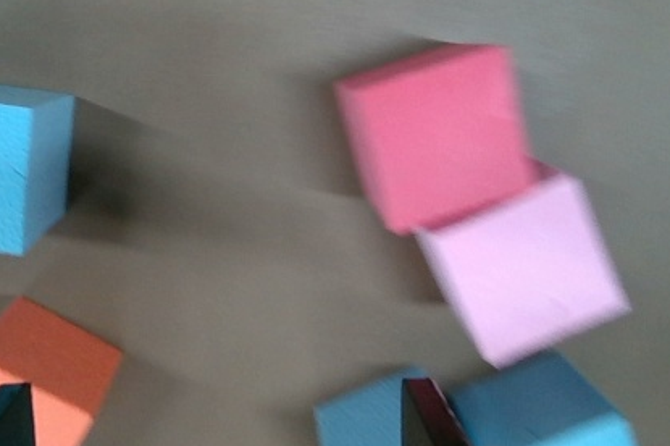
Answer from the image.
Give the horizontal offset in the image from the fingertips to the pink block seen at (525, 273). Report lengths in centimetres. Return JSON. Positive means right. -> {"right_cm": 12.0}
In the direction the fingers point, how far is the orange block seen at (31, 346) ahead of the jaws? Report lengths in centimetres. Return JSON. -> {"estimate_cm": 12.0}
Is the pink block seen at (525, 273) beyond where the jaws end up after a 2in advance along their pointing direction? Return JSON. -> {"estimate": true}
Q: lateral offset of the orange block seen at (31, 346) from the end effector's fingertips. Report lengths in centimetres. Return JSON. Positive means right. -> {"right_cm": -9.3}
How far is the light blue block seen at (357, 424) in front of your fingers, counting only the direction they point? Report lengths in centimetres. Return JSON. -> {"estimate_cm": 12.6}
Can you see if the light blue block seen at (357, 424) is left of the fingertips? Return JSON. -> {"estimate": false}
